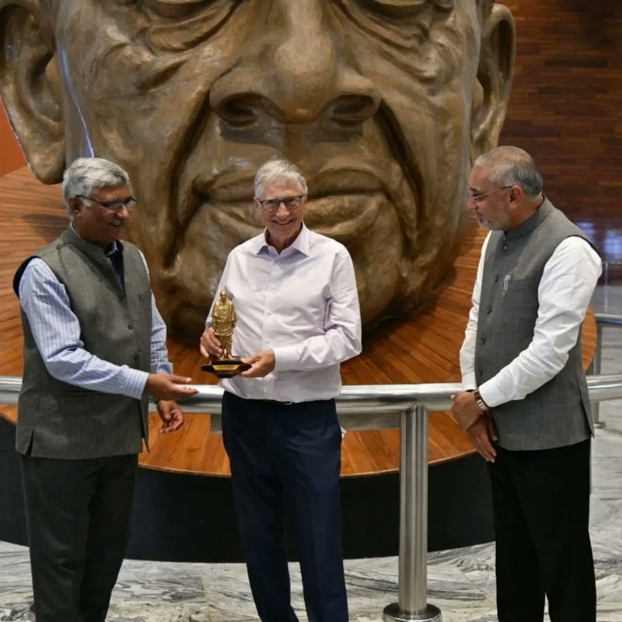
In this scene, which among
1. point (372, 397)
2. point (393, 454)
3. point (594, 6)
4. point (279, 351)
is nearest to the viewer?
point (279, 351)

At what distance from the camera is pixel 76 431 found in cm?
160

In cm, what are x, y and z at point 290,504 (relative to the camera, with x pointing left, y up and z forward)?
(4, -37, 174)

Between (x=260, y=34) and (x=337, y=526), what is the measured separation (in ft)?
5.55

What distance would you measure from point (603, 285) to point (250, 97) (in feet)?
23.2

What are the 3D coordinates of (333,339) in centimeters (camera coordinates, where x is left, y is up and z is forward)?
(-4, -5, 165)

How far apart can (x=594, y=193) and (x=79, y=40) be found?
259 inches

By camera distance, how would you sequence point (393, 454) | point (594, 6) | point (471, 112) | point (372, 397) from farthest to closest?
1. point (594, 6)
2. point (471, 112)
3. point (393, 454)
4. point (372, 397)

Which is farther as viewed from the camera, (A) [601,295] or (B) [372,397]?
(A) [601,295]

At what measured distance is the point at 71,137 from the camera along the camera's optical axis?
3.21m

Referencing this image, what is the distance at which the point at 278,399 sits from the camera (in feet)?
5.46

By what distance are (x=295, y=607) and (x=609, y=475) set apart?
1579 mm

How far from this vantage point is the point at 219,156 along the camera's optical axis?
2.88 m

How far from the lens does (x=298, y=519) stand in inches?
67.9

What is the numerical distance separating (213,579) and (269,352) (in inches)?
42.8

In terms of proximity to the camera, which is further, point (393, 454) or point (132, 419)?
point (393, 454)

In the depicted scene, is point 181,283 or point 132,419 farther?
point 181,283

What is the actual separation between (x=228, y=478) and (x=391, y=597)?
1.87 ft

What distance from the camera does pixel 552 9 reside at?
8055 mm

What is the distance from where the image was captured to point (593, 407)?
151 inches

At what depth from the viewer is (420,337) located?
3.37 metres

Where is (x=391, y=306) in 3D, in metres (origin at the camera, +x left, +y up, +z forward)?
(-0.30, 0.02, 3.39)

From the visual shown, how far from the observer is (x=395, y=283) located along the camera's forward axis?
10.5 ft
